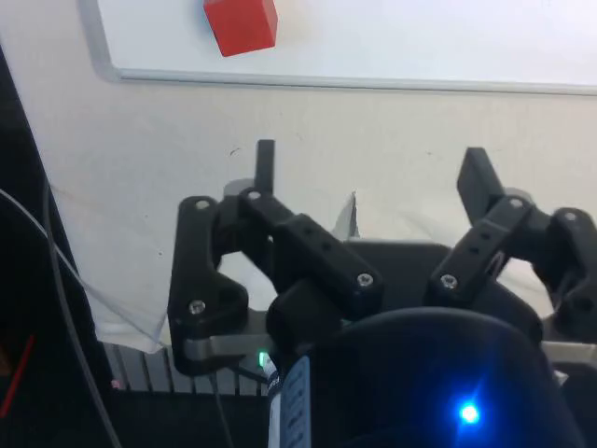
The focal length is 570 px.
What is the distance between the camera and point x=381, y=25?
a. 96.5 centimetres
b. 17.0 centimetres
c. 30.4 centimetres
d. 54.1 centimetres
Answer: d
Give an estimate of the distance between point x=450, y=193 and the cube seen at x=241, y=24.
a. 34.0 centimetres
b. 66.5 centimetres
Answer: a
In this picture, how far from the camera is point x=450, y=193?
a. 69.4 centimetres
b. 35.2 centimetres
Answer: a
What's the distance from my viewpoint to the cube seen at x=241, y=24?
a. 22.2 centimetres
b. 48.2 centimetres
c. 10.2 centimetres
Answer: b
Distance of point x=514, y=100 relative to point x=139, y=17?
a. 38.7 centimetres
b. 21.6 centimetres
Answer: a
